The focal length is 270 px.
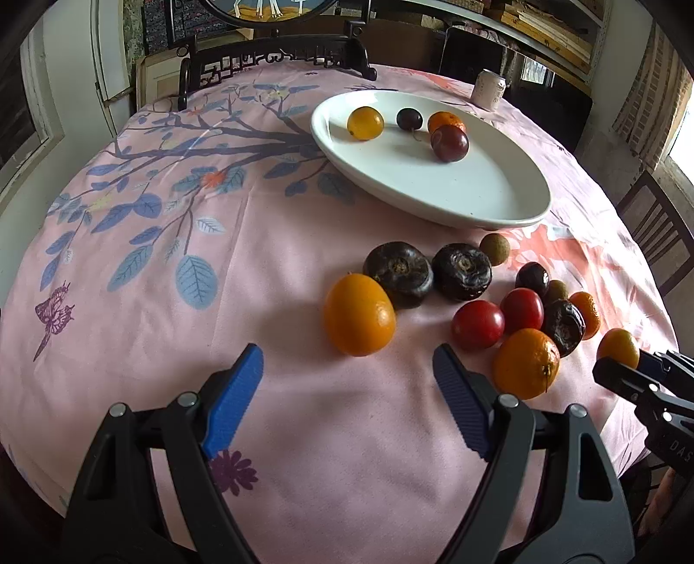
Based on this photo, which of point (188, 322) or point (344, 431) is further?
point (188, 322)

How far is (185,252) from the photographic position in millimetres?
159

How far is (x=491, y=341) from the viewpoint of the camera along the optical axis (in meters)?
0.13

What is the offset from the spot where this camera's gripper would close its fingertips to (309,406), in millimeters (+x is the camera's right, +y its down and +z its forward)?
(-18, 29, -13)

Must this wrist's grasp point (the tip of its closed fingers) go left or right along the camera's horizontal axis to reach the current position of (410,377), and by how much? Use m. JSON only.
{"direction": "right", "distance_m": 0.033}

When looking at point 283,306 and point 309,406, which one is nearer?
point 309,406

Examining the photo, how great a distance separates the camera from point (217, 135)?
259 millimetres

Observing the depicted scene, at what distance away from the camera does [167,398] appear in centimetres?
10.6

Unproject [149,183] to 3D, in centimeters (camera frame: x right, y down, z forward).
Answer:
(-20.0, -9.3, 20.4)

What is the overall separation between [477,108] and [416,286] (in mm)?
517

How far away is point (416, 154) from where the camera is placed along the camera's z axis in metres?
0.25

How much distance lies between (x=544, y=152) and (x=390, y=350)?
1.560ft

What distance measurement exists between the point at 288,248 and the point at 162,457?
5.87 inches

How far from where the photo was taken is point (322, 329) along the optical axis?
14.2 centimetres

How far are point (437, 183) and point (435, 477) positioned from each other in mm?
224

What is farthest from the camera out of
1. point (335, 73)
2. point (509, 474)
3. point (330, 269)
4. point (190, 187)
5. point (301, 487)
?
point (335, 73)

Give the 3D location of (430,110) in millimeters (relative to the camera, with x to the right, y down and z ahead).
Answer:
(113, -223, 299)

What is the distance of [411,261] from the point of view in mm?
150

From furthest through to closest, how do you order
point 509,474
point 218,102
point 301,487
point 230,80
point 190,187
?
point 230,80
point 218,102
point 190,187
point 301,487
point 509,474

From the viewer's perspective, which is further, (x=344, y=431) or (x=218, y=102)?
(x=218, y=102)

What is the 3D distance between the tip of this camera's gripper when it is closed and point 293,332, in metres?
0.03

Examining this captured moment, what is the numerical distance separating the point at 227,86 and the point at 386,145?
0.36 metres

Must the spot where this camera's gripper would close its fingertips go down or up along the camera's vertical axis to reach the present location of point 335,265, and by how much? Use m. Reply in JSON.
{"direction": "up", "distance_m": 0.041}

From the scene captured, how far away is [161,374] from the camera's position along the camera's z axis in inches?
4.44

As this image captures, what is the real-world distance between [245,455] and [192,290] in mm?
100

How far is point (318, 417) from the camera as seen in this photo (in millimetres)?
115

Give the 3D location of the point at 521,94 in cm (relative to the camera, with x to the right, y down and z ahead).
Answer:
(154.6, -160.2, 156.8)
